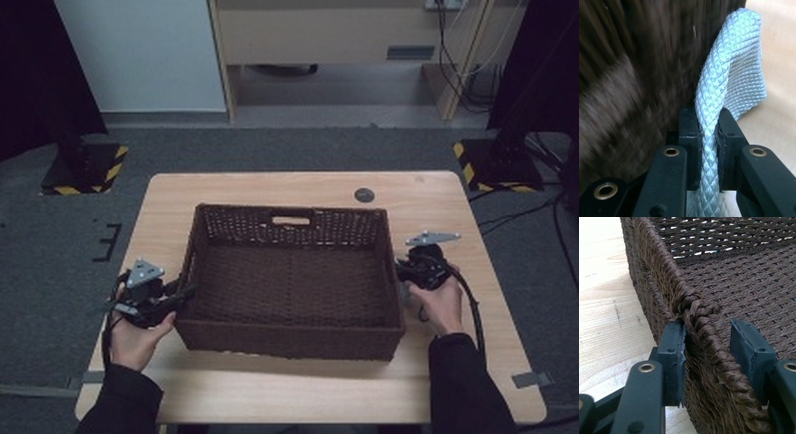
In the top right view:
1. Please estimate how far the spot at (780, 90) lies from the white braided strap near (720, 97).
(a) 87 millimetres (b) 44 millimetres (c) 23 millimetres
(a)
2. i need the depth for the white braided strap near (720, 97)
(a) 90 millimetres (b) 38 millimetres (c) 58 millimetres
(a)
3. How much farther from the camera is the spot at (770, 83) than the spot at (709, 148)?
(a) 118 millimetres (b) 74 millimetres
(b)
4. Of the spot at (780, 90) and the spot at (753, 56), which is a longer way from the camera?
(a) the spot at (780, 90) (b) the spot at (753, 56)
(a)
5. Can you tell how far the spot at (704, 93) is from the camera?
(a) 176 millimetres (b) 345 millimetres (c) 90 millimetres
(c)
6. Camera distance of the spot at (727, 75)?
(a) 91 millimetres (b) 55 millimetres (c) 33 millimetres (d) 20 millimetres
(a)
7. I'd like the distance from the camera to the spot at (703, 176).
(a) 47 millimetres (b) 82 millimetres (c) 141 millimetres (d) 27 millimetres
(b)
